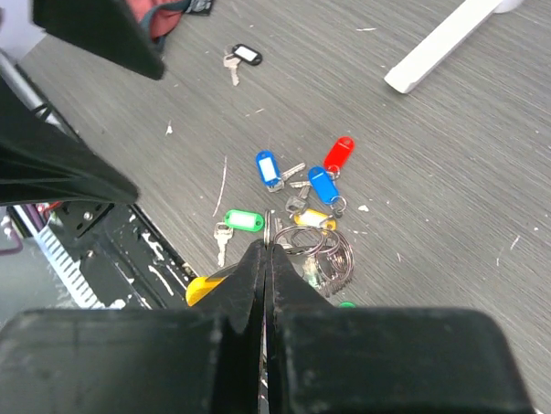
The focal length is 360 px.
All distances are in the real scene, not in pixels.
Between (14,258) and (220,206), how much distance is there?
304 mm

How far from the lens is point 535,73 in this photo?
0.402 metres

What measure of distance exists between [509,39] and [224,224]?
0.399 meters

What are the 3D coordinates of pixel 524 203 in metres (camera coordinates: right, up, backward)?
(0.256, 0.004, -0.368)

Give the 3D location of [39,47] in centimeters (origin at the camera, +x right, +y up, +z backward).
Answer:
(-39.5, 26.8, -59.1)

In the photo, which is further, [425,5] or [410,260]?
[425,5]

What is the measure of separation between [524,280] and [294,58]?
0.366m

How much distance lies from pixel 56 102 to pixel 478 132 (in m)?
0.590

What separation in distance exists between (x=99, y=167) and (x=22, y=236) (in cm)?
42.6

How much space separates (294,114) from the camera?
45.2cm

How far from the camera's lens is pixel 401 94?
16.88 inches

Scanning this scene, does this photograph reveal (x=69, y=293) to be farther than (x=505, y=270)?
Yes

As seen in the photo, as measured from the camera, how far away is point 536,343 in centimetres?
33.4

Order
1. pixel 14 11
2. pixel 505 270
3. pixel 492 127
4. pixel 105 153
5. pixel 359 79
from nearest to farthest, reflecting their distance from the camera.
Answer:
pixel 505 270, pixel 492 127, pixel 359 79, pixel 105 153, pixel 14 11

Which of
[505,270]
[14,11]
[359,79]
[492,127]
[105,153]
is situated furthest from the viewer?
[14,11]

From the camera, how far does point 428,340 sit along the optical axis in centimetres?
3.3

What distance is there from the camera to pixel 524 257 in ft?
1.166

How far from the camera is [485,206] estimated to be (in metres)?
0.376

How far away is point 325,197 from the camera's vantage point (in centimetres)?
40.9

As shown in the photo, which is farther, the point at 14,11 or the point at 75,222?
the point at 14,11

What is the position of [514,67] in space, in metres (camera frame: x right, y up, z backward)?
(0.273, 0.159, -0.409)

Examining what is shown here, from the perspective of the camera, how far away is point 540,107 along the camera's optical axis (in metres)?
0.391

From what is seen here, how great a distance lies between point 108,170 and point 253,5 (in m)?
0.440
